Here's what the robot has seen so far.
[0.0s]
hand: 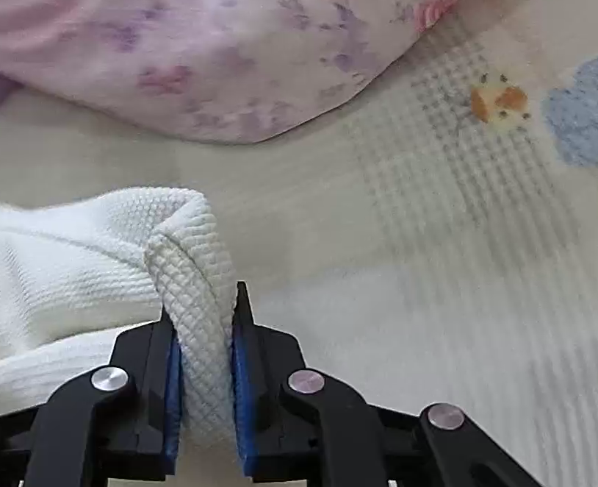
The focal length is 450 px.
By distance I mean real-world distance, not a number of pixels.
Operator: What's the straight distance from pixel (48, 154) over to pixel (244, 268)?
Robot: Close to 228mm.
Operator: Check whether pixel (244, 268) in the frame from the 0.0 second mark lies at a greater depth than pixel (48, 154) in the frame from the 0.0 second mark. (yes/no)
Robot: no
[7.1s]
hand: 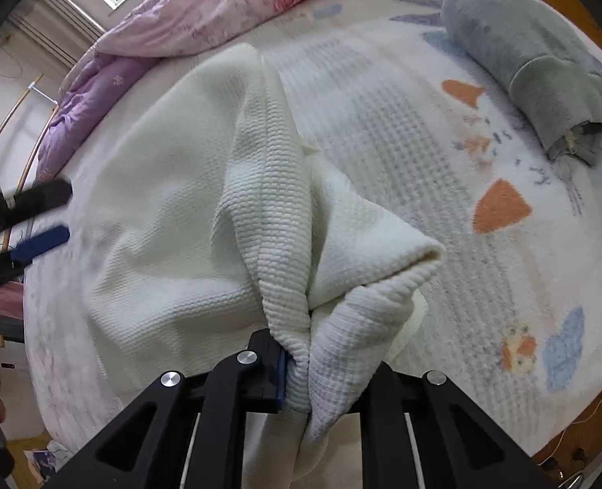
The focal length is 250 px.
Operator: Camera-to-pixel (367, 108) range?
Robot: 226mm, roughly.
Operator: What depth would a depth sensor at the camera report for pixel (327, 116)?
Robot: About 238mm from the camera.
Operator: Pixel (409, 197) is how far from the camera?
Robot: Its depth is about 191mm.
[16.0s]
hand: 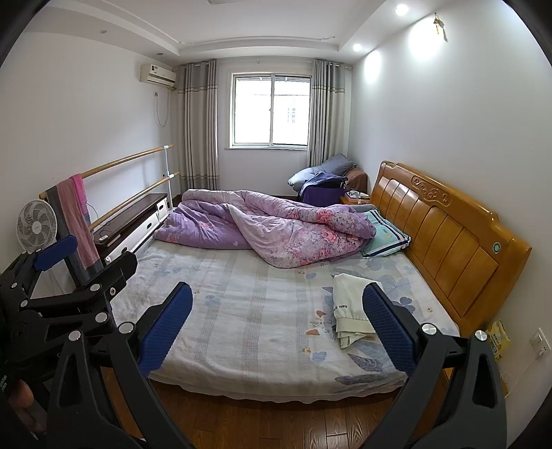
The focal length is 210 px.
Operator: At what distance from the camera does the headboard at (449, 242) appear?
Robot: The camera is 926mm from the headboard at (449, 242).
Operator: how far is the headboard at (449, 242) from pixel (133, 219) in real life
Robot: 2823mm
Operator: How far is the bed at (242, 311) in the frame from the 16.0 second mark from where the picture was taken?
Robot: It's about 945mm away.
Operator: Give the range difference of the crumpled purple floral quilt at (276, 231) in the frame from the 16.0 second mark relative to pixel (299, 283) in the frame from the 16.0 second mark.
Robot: 253mm.
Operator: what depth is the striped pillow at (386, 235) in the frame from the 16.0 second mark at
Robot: That's 1431mm.
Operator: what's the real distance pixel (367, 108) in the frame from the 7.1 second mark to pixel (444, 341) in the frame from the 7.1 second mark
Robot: Just about 230mm.
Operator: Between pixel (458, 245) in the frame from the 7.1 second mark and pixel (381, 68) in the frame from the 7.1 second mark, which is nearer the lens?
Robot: The closer one is pixel (458, 245) in the frame from the 7.1 second mark.
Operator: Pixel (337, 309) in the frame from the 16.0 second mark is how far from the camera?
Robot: The depth is 849mm.
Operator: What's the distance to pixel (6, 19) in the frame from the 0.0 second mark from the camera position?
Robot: Maybe 267mm.
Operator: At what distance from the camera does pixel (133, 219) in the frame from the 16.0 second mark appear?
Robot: The depth is 2019mm.
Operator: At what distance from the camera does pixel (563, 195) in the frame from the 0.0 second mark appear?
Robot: 233mm or so.
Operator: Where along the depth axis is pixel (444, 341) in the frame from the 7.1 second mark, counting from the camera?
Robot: I'd estimate 155mm.
